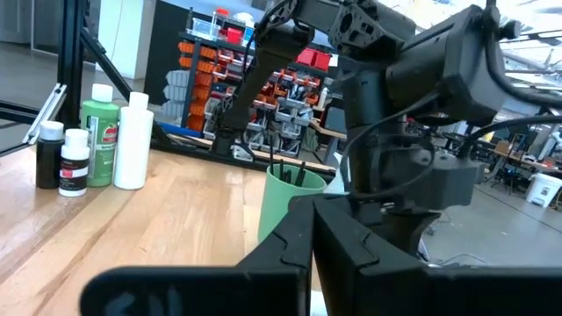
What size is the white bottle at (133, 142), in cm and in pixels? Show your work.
Real span ≈ 16.5 cm
Edges: (129, 189), (138, 92)
Span in the image = √((138 − 129)² + (189 − 92)²) = 97 px
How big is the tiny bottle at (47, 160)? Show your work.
Real span ≈ 10.1 cm
Edges: (45, 187), (52, 121)
Span in the image = √((52 − 45)² + (187 − 121)²) = 66 px
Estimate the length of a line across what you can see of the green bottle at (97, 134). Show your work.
Real span ≈ 16.5 cm
Edges: (94, 186), (101, 84)
Span in the image = √((101 − 94)² + (186 − 84)²) = 102 px
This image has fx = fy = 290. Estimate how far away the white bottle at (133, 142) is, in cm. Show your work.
Depth = focal length × real span / span in the image = 290 × 16.5 / 97 = 49.3 cm
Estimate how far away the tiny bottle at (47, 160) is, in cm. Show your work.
Depth = focal length × real span / span in the image = 290 × 10.1 / 66 = 44.4 cm
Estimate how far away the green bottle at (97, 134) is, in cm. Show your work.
Depth = focal length × real span / span in the image = 290 × 16.5 / 102 = 46.9 cm
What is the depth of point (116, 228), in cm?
38.6
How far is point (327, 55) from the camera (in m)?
2.23
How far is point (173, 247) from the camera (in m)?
0.38
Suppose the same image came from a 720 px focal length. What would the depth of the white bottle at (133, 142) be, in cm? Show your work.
Depth = focal length × real span / span in the image = 720 × 16.5 / 97 = 122.5 cm
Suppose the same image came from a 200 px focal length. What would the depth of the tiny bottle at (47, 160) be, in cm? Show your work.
Depth = focal length × real span / span in the image = 200 × 10.1 / 66 = 30.6 cm
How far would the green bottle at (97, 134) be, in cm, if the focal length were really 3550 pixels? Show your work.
Depth = focal length × real span / span in the image = 3550 × 16.5 / 102 = 574.3 cm
